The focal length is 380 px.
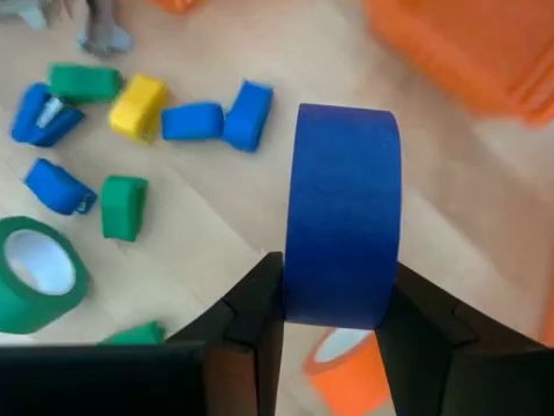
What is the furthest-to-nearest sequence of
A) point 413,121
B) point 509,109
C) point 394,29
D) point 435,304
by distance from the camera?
point 413,121, point 394,29, point 509,109, point 435,304

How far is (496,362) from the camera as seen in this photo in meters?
0.049

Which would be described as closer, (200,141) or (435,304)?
(435,304)

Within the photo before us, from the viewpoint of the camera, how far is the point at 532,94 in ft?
0.575

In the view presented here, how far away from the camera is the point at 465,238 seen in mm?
214

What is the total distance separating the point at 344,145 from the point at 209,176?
0.157 metres

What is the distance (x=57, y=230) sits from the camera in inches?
9.49

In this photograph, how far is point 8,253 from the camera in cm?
19.9

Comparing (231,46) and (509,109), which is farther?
(231,46)

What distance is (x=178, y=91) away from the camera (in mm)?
233

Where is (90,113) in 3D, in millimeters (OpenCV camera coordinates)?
(-117, -59, 240)

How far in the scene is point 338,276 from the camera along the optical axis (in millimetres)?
81

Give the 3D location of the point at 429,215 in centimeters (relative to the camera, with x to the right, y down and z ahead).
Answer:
(9.1, 0.4, 21.7)

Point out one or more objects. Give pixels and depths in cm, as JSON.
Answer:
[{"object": "blue tape roll", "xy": [345, 214], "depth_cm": 7.9}]

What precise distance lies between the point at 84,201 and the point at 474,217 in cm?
23.6

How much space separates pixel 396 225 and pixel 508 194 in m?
0.173

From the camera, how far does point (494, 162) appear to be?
0.213 metres

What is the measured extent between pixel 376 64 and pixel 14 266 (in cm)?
23.0
